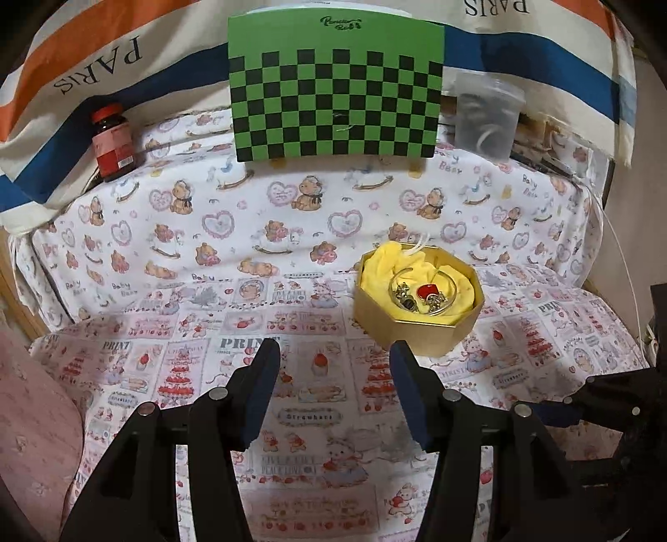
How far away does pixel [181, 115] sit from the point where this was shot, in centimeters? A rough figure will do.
approx. 26 centimeters
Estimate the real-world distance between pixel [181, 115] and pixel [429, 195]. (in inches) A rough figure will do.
approx. 13 inches
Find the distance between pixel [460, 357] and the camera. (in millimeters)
approx. 200 millimeters
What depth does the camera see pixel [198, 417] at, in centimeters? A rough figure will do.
approx. 6 centimeters
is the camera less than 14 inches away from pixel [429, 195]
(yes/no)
yes
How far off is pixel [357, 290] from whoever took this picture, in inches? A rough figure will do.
approx. 9 inches
